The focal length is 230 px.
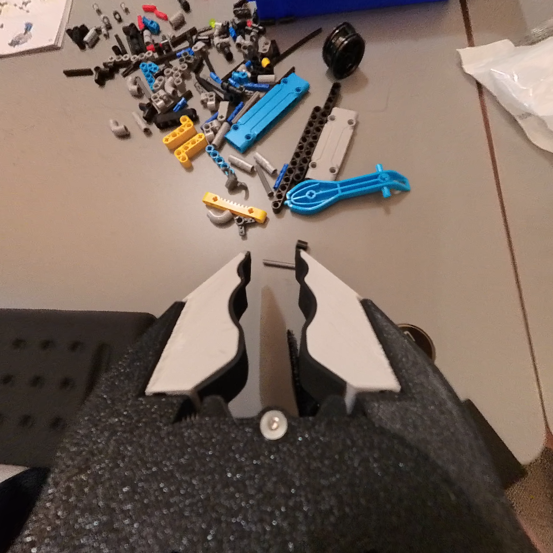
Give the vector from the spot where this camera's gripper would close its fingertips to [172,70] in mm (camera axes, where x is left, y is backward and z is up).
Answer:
(101, -74, 186)

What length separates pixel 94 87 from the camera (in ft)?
0.79

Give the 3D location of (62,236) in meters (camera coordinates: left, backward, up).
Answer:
(0.187, -0.203, 0.035)

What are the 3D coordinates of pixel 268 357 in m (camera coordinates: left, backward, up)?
(0.006, -0.165, -0.057)

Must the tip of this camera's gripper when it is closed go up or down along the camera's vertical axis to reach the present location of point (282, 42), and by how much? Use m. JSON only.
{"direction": "up", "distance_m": 0.219}

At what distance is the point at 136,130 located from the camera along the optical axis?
22.3cm

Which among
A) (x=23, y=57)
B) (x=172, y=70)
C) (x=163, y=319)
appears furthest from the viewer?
(x=23, y=57)

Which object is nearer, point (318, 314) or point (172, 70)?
point (318, 314)

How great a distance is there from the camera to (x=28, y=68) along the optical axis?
0.26 meters

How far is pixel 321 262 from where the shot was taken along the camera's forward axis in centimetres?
17.8

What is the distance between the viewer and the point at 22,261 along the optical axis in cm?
20.0

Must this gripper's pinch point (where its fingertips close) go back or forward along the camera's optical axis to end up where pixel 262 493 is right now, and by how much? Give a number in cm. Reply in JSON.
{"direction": "back", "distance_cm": 11.0}

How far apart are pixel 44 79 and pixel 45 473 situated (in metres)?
0.37

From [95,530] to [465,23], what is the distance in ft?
1.28

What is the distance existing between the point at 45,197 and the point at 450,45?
1.305 feet

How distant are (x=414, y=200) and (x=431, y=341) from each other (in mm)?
107

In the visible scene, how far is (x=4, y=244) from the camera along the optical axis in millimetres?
205

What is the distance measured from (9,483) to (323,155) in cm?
30.1

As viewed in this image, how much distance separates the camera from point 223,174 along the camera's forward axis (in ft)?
0.67

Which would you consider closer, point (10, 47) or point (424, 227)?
point (424, 227)

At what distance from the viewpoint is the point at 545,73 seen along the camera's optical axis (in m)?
0.17

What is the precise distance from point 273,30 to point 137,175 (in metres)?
0.20

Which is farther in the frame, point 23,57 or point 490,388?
point 23,57

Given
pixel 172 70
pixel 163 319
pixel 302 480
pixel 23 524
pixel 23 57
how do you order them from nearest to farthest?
pixel 302 480 < pixel 163 319 < pixel 23 524 < pixel 172 70 < pixel 23 57

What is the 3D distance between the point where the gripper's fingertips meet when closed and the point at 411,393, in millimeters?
108

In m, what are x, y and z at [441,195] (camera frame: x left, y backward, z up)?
(-0.129, -0.181, 0.064)

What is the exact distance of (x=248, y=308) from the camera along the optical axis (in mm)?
174
